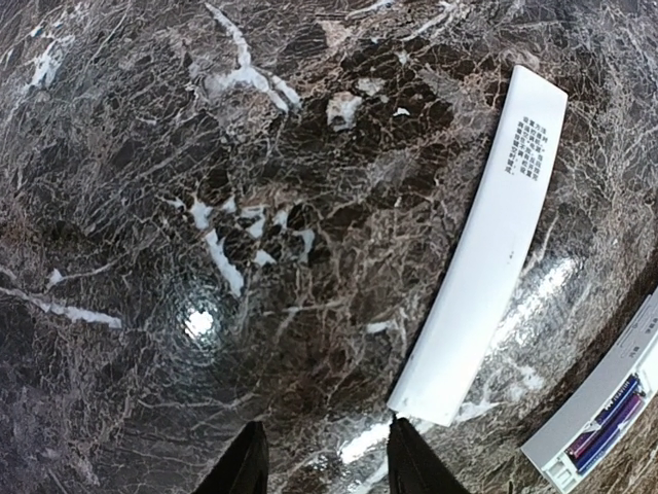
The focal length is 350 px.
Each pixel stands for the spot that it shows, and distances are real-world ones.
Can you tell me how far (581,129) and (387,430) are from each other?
0.157 metres

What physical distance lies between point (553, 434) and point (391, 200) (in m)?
0.123

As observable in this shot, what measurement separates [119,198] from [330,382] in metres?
0.111

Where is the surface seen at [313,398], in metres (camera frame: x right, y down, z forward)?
(-0.003, 0.057, 0.126)

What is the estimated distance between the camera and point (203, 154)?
0.127m

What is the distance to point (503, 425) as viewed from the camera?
0.125 meters

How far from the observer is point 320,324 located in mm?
126

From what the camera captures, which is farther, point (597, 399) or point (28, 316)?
point (28, 316)

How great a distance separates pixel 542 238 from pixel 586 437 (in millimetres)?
88

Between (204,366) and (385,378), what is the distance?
0.228 ft

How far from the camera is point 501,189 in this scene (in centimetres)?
12.1

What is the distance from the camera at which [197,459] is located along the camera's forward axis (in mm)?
127

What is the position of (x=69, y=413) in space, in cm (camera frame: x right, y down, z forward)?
(-12.1, 8.0, 12.8)

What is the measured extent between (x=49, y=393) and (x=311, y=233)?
151mm

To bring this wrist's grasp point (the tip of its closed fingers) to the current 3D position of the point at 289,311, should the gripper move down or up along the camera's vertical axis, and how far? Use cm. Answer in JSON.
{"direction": "up", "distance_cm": 3.1}

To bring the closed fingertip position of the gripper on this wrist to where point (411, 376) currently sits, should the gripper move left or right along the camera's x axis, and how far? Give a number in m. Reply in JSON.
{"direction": "right", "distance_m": 0.031}

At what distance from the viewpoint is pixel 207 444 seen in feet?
0.416

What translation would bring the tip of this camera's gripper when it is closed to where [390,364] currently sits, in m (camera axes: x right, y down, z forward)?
(0.024, -0.010, 0.033)

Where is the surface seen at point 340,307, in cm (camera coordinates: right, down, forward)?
(0.7, 2.1, 12.6)

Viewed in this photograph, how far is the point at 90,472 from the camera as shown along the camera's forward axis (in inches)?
5.02

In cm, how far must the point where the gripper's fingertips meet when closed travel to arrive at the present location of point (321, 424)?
3.7

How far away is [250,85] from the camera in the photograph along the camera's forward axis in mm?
127

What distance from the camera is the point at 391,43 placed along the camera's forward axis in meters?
0.127
